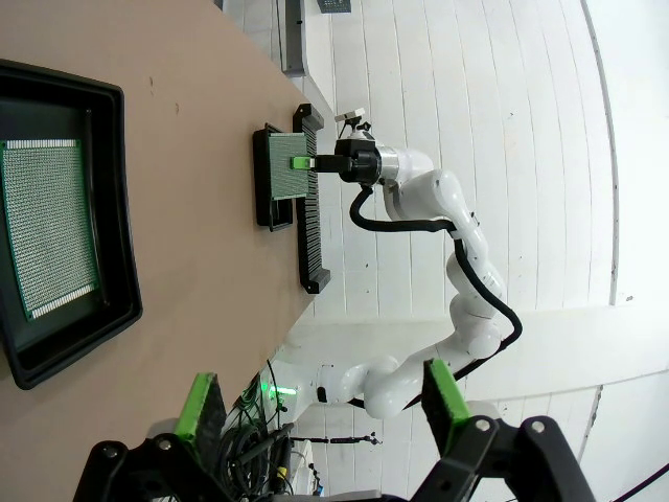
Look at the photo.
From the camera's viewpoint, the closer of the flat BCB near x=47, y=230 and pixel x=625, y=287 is the flat BCB near x=47, y=230.
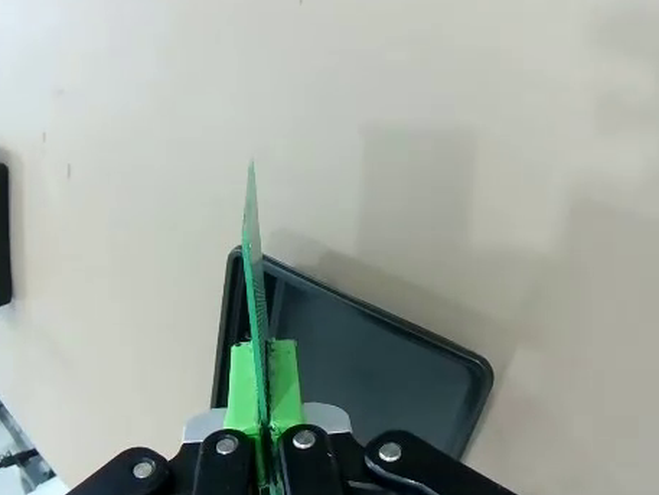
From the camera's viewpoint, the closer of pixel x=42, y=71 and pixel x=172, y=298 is pixel x=172, y=298.
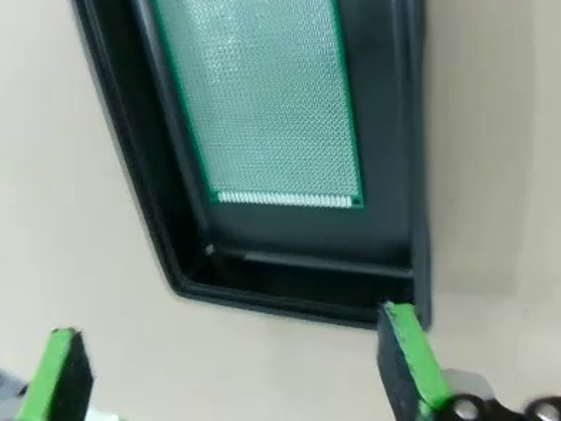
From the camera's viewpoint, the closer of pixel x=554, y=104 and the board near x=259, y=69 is pixel x=554, y=104.
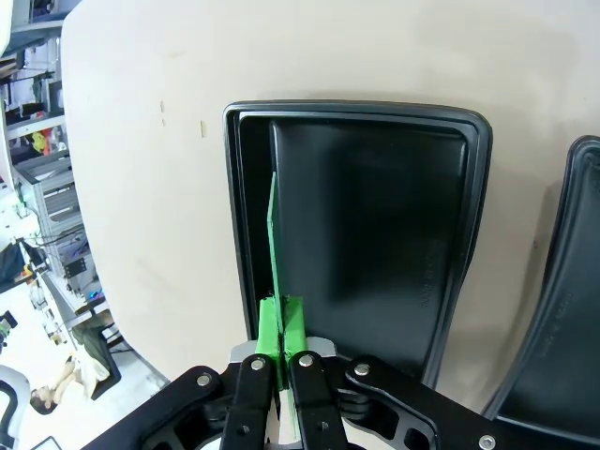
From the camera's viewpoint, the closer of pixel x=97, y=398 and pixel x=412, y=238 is pixel x=412, y=238.
